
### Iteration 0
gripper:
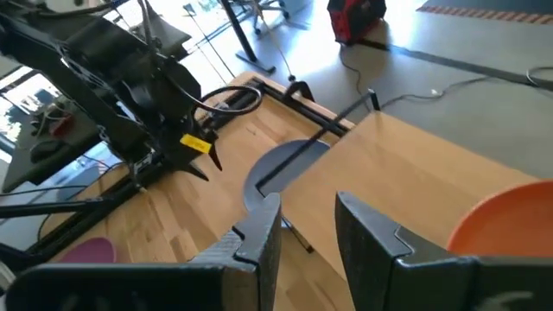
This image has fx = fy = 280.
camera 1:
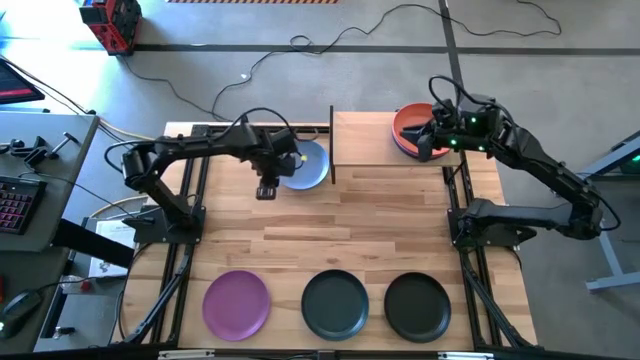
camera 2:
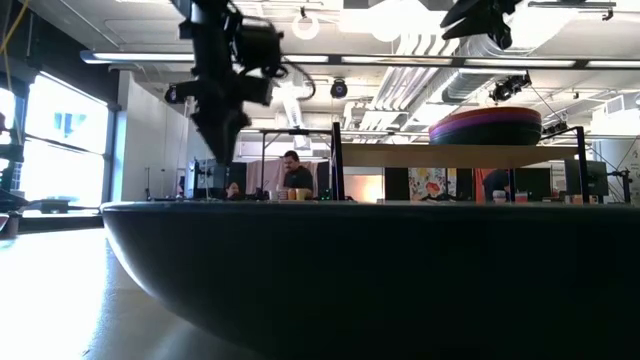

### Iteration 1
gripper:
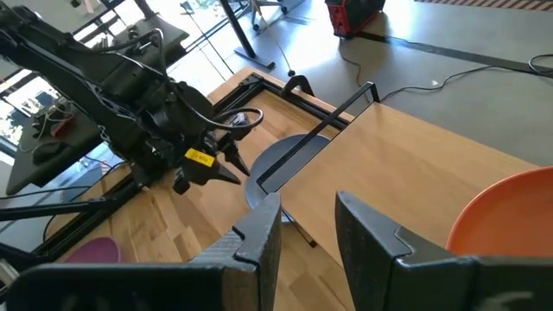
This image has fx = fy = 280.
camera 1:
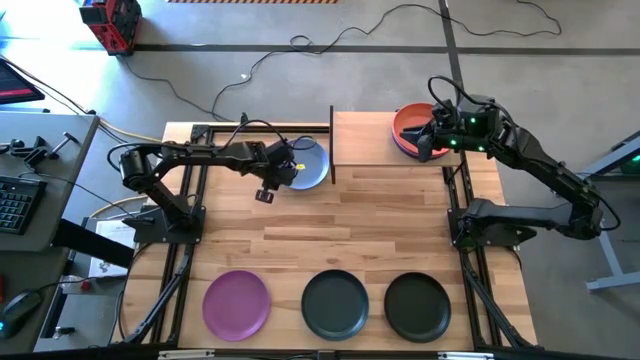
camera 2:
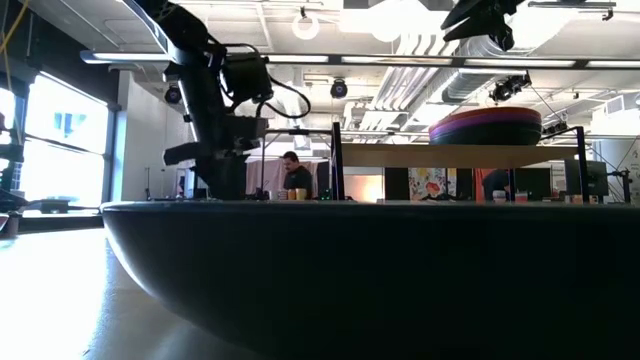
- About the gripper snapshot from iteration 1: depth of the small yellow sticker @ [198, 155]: 425 millimeters
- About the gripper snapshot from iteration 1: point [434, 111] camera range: 1601 millimeters
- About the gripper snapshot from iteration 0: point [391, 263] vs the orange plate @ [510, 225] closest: point [391, 263]
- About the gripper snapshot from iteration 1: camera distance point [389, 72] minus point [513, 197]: 1753 millimeters
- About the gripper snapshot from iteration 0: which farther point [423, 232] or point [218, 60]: point [218, 60]
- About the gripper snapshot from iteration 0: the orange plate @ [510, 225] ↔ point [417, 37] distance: 2360 millimeters
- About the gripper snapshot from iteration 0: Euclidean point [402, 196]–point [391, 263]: 264 millimeters
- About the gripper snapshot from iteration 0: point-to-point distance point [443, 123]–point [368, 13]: 1301 millimeters
